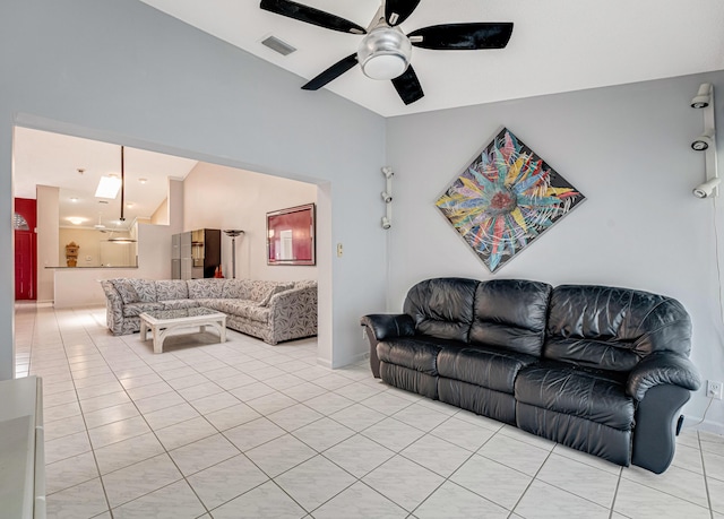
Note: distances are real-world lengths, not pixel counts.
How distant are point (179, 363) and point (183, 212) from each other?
7345 mm

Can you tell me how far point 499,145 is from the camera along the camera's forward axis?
3484 mm

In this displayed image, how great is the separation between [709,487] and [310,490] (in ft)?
7.19

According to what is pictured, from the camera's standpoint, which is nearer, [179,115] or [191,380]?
[179,115]

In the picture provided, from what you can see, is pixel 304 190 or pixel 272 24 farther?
pixel 304 190

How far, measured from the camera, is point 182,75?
2580 mm

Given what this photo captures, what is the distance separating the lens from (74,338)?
5.20 m

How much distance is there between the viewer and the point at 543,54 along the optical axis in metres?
2.65

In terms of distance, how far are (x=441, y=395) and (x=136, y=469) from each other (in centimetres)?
219

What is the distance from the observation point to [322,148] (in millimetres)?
3627

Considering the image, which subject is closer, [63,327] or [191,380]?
[191,380]

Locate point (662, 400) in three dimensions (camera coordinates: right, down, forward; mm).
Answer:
(1693, 797, 1937)

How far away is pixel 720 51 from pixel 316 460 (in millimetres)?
3834

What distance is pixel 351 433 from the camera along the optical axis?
96.3 inches

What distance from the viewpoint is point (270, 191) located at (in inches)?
261

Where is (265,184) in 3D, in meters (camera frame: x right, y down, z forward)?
(-1.92, -1.48, 6.82)

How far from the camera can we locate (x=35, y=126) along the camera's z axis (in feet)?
6.98

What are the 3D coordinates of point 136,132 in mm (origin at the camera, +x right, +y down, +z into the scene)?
(-1545, -867, 2352)

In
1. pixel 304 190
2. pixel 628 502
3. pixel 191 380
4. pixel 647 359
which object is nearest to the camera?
pixel 628 502

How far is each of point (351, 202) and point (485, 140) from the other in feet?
5.18

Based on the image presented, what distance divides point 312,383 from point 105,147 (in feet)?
23.2

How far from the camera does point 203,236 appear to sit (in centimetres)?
806

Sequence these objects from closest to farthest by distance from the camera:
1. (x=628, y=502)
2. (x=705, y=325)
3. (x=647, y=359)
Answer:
1. (x=628, y=502)
2. (x=647, y=359)
3. (x=705, y=325)
